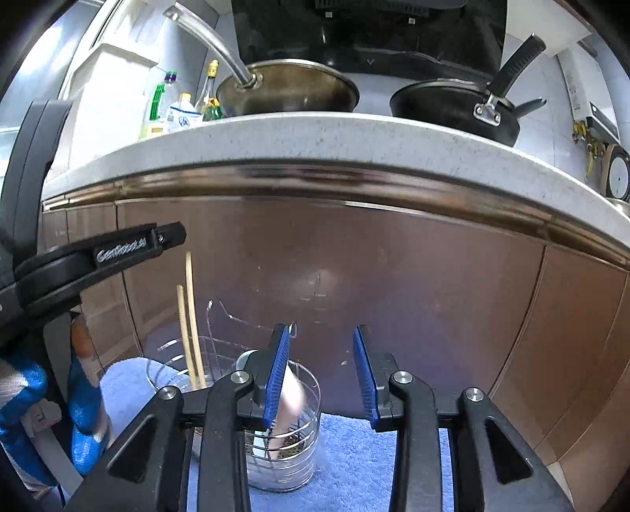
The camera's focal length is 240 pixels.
[INFO] deeper object, the blue towel at (354, 465) vs the spot at pixel (365, 64): The spot at pixel (365, 64).
[INFO] the spot at pixel (416, 158) depth value: 7 in.
[INFO] depth offset the spot at pixel (501, 391) relative to the spot at pixel (295, 452): 4 in.
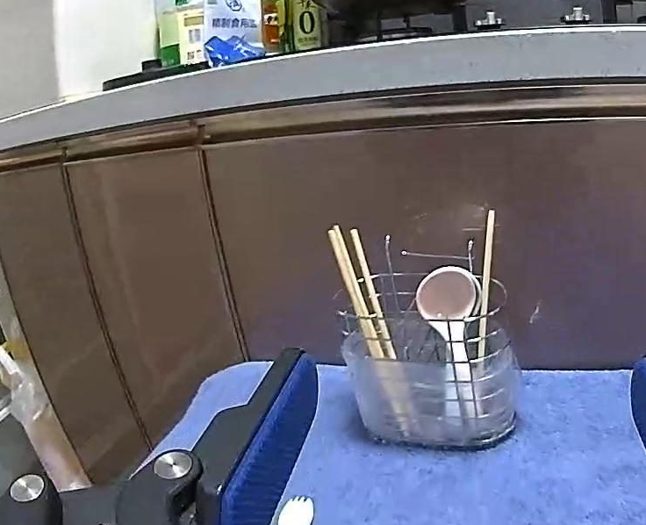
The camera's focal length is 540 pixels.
[INFO] deeper object, the spot at pixel (117, 124) vs the spot at pixel (527, 523): The spot at pixel (117, 124).
[INFO] the spot at pixel (67, 61) depth value: 26 in.
[INFO] depth offset the spot at pixel (511, 21) relative to the spot at pixel (510, 360): 19 in.
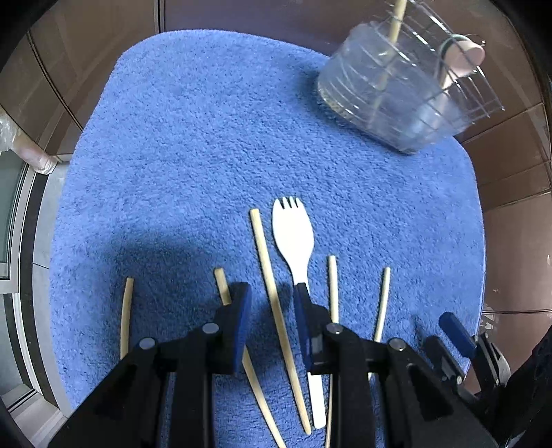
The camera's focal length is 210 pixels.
[INFO] the spot at pixel (335, 104) depth value: 6 in.
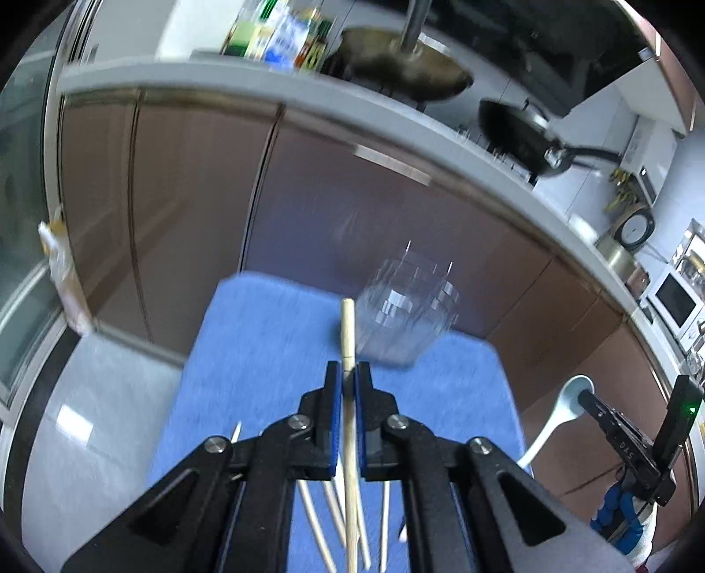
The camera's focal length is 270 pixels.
[INFO] the spot at pixel (484, 409) depth value: 17 in.
